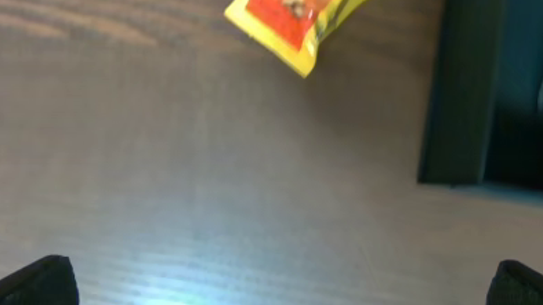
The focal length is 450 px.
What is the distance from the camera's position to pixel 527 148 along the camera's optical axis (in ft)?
0.873

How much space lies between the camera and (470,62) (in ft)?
0.758

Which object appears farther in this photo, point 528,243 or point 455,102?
point 528,243

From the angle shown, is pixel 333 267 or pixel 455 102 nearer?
pixel 455 102

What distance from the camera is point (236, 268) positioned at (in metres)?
0.273

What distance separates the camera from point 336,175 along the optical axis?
0.896 ft

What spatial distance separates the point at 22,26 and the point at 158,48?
91 millimetres

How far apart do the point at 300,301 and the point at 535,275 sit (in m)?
0.199

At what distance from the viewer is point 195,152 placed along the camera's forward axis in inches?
10.95

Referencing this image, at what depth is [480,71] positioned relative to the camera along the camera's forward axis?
0.711ft

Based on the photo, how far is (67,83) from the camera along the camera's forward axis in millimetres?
284

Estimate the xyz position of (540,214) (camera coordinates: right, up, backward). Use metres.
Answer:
(0.161, -0.037, -0.266)

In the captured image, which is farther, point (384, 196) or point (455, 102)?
point (384, 196)

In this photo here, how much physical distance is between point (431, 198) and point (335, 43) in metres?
0.111

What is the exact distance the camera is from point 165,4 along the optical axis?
0.284 m

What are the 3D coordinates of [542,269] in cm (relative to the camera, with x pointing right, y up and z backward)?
(15.9, -6.9, -26.4)

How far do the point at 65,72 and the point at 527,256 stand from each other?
0.304 metres

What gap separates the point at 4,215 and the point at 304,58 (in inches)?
8.18

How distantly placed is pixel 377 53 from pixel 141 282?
201mm

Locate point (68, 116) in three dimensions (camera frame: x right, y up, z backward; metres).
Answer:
(-0.128, 0.023, -0.283)

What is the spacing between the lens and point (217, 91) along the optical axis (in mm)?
279
